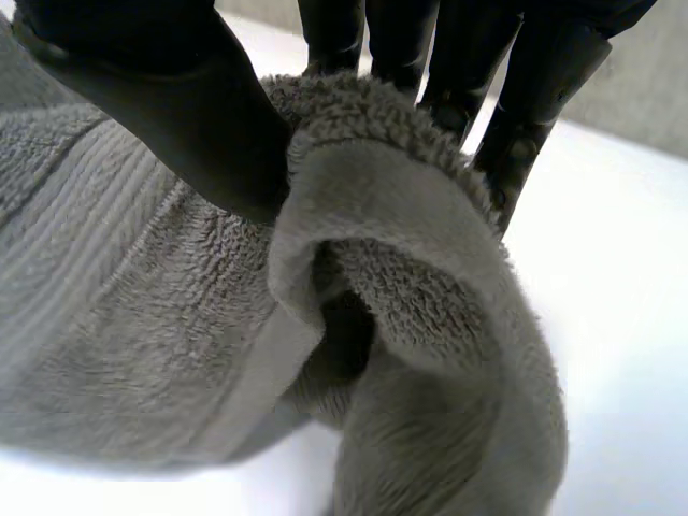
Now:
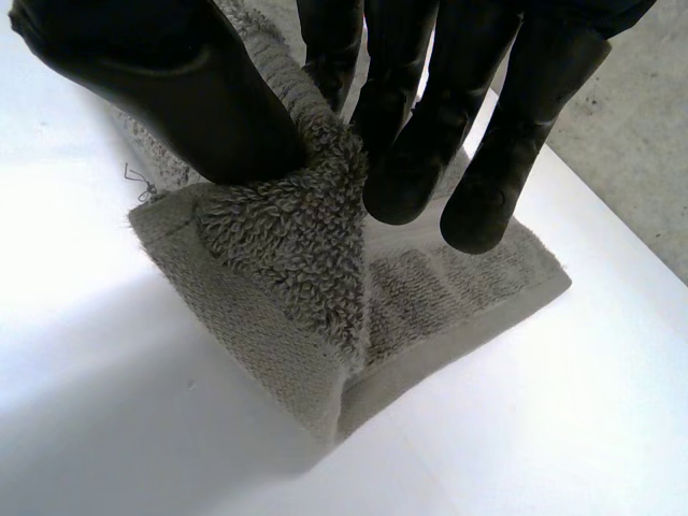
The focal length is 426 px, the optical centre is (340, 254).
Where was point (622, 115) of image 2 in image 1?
[649, 60]
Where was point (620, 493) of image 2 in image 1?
out of view
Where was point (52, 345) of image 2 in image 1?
out of view
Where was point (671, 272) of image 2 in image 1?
out of view
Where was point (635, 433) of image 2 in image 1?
out of view
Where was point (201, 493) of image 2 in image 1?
out of view
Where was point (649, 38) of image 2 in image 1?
out of view
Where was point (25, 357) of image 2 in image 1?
out of view
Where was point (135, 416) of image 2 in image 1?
out of view
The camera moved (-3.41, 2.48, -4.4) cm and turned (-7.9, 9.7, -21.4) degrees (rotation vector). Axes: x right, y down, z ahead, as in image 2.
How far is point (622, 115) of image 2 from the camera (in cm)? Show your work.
Same point in image 1: (649, 60)
Lens distortion: small
Corrected for the turn = (649, 60) rotated by (7.9, -9.7, 21.4) degrees = (618, 122)
Parallax in y = 122 − 115 = 7 px, too small to triangulate
Estimated depth ≈ 54.6 cm
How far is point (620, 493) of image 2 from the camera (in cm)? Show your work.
Same point in image 1: out of view, so can't triangulate
Estimated depth ≈ 23.7 cm
